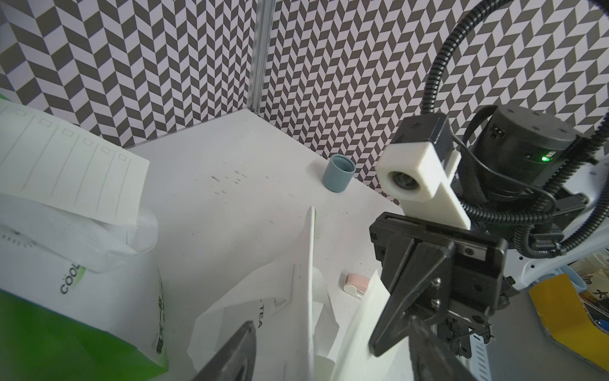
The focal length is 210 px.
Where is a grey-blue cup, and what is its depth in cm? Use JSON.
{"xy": [339, 172], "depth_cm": 55.3}
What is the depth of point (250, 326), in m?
0.086
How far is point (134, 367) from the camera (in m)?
0.211
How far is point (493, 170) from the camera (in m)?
0.180
